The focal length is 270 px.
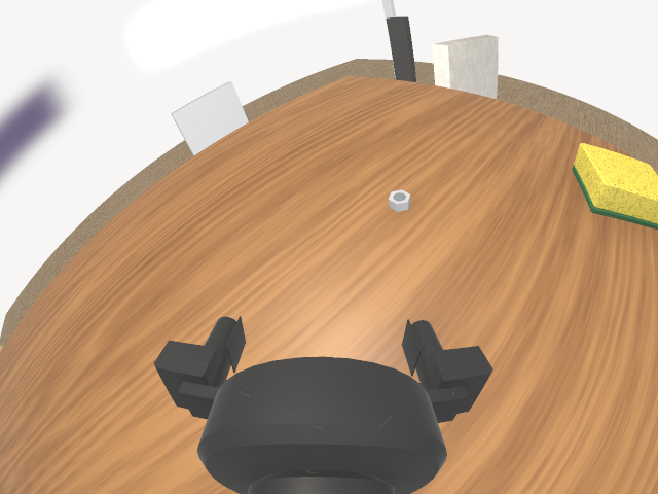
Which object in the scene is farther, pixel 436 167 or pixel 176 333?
pixel 436 167

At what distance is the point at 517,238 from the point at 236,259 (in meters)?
0.219

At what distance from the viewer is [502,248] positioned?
161 millimetres

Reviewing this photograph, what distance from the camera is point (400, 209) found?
20.5cm

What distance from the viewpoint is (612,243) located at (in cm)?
13.2

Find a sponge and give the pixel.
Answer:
(613, 185)

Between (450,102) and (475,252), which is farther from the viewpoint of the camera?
(450,102)

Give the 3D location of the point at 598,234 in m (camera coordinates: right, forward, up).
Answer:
(0.221, 0.141, 0.011)

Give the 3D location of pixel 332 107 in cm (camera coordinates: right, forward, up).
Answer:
(0.6, 39.7, 22.5)

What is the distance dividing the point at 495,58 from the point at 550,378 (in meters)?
2.033

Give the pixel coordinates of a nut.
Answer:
[399,205]

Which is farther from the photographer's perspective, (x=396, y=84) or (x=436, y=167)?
(x=396, y=84)

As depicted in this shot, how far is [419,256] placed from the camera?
6.87 inches

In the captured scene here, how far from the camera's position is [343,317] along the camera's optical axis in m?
0.159

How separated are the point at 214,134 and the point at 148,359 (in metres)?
1.705

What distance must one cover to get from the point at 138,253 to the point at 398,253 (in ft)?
0.922

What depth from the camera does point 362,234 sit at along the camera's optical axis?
0.200 meters

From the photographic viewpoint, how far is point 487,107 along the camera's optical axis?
308mm

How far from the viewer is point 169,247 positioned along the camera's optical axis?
250 millimetres
